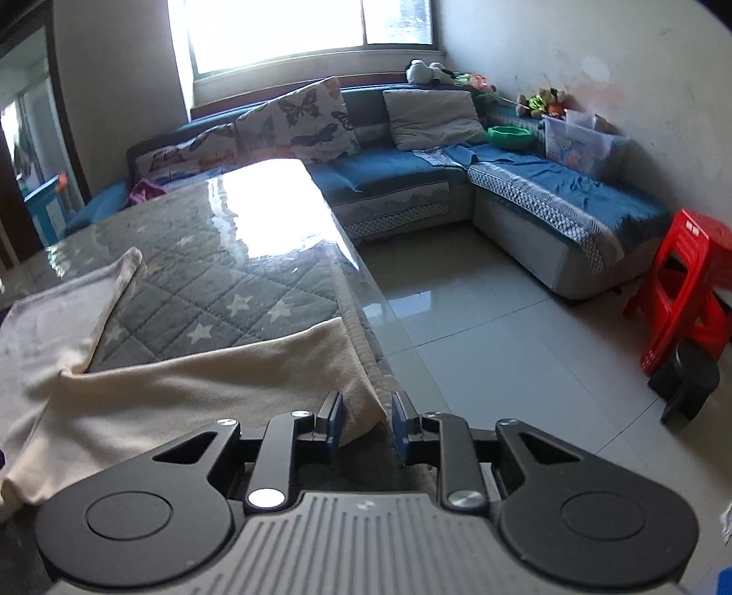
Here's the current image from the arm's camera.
> Distance from the spot at pixel <187, 64> to the sofa located at <526, 192>? In metres, please.
2.252 meters
> Report the depth value at the sofa located at <526, 192>. In metres, please.
1.187 meters
> Order the spot at pixel <257, 253> and the spot at pixel <187, 64> by distance to the camera: which is closest?
the spot at pixel <257, 253>
> what is distance of the spot at pixel <271, 452> to the camera
In metres, please.
0.079 meters
> Checking: how far is the spot at pixel <102, 350> from my camera right now? In metres, please.
0.228 meters
